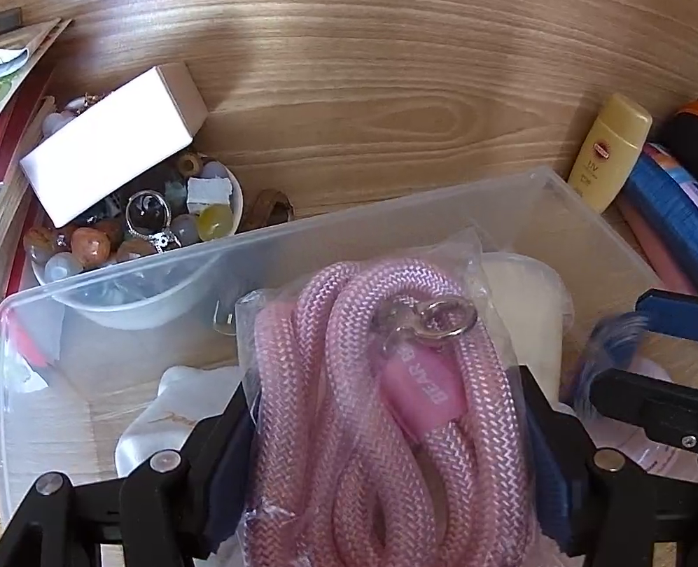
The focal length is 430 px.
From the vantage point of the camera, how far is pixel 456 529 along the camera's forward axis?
0.084m

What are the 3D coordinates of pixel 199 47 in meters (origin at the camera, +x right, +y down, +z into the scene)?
(-0.078, -0.117, 0.184)

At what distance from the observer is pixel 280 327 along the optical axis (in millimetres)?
115

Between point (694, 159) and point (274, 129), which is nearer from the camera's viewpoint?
point (274, 129)

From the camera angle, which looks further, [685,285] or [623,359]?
[685,285]

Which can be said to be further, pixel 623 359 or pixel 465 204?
pixel 465 204

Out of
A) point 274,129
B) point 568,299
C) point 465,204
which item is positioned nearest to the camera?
point 568,299

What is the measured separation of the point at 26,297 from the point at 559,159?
361 mm

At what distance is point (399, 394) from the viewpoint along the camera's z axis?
0.337 ft

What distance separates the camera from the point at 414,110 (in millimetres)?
247

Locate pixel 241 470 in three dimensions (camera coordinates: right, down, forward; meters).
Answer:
(-0.024, 0.041, 0.087)

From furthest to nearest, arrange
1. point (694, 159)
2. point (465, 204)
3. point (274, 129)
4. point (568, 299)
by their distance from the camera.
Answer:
1. point (694, 159)
2. point (274, 129)
3. point (465, 204)
4. point (568, 299)

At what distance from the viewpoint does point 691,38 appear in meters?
0.232

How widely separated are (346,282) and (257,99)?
0.142m

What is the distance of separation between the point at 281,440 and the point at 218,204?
123mm

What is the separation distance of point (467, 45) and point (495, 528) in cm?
24.4

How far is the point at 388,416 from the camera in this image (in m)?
0.100

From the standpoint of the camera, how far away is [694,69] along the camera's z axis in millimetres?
258

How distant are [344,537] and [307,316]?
0.059 meters

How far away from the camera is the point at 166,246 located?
0.544ft

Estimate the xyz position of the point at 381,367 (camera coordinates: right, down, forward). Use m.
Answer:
(0.008, 0.021, 0.109)

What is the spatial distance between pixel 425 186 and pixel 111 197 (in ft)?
0.681

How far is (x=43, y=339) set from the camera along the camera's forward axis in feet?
0.469
